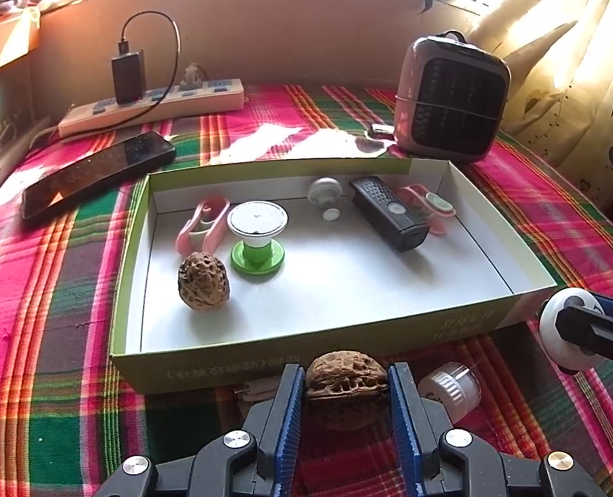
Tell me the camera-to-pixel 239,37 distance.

Roughly 47.6 centimeters.

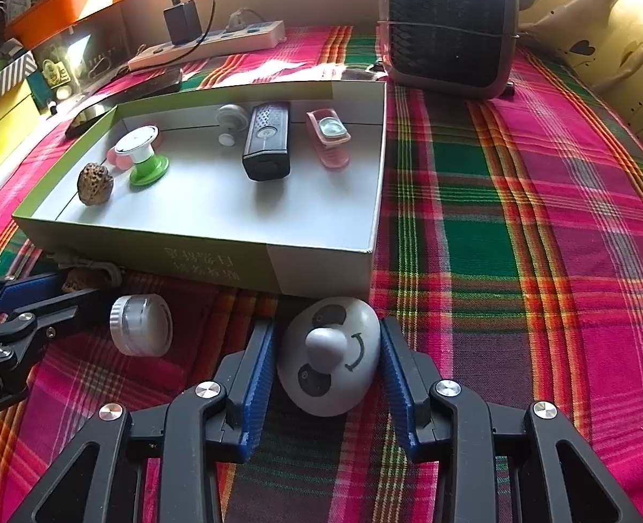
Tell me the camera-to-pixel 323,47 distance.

Roughly 35.7 centimeters.

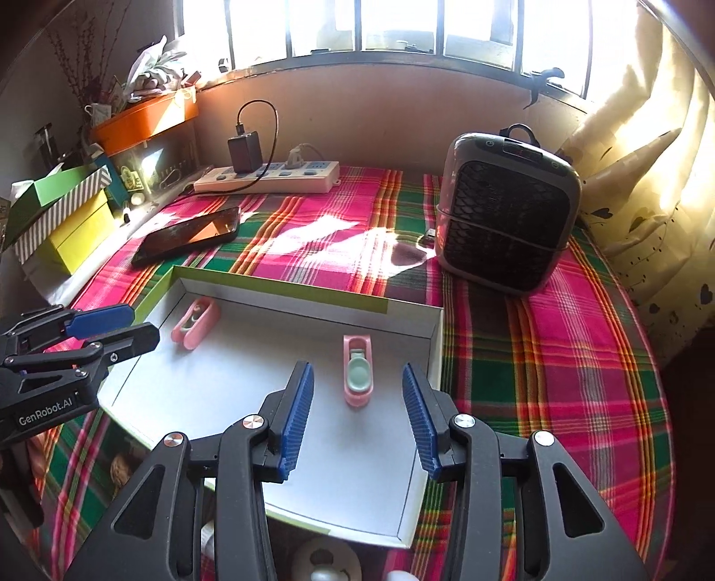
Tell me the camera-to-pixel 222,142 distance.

Roughly 49.7 centimeters.

